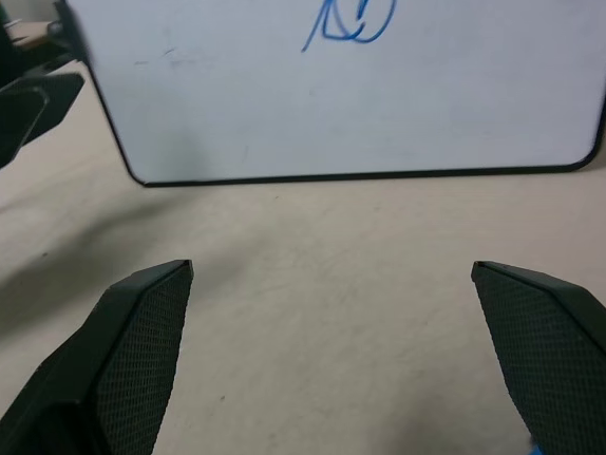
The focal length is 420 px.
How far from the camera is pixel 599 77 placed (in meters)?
0.208

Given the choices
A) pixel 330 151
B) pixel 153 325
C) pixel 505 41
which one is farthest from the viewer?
pixel 330 151

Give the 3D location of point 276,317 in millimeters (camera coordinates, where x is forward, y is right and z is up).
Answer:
(197, -13, -43)

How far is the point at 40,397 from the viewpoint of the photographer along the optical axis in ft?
0.181

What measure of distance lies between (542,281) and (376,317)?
111mm

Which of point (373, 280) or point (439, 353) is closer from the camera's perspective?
point (439, 353)

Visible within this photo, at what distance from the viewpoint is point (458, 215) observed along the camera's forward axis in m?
0.228

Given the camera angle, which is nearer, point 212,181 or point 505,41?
point 505,41

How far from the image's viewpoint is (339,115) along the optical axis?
24.5 centimetres

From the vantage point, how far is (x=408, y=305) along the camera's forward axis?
0.189m

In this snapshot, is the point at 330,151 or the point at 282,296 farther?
the point at 330,151

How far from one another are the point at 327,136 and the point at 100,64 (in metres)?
0.151

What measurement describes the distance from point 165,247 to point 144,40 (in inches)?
4.90

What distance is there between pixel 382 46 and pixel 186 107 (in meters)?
0.125

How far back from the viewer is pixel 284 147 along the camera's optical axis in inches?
10.42

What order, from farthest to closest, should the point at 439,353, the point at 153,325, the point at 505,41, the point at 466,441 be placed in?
the point at 505,41 > the point at 439,353 > the point at 466,441 > the point at 153,325

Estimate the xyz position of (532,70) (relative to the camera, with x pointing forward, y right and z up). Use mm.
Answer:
(210, 114, 78)

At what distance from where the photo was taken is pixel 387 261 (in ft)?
0.697

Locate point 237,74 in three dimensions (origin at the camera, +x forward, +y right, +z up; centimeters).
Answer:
(24.4, -3.9, 9.0)

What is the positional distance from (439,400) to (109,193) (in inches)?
10.61

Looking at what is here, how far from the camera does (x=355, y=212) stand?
24.6 centimetres

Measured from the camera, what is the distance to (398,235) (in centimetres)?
22.6
